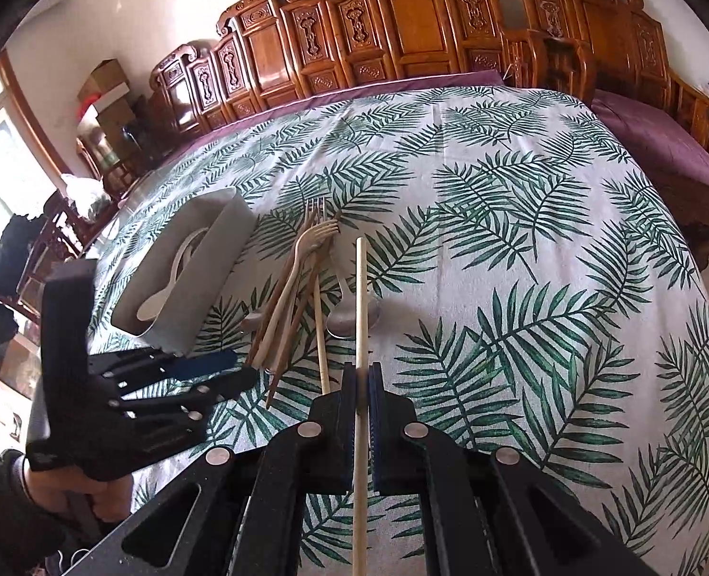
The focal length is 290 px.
(1) the point at (534, 397) vs the point at (371, 274), which is further away
Solution: point at (371, 274)
(2) Tell me the distance between the pale chopstick located at (361, 303) and the point at (414, 377). (in cm) Leave out the unit.
Solution: 7.0
(3) Is the point at (260, 248) nearer the camera than the pale chopstick located at (361, 303), or is it the reverse?
Solution: pale chopstick located at (361, 303)
(4) Estimate, in the real 3D scene, the distance from the point at (525, 110) to the point at (572, 491). (in cm) Leave out the unit.
Solution: 53.0
(5) How far does the camera sit from the point at (414, 377) (cm)? Leave out the unit.
Solution: 18.5
(6) What is the distance between the point at (260, 248) and the point at (534, 397), measured point to point (cm)? Leave out the unit.
Solution: 29.9
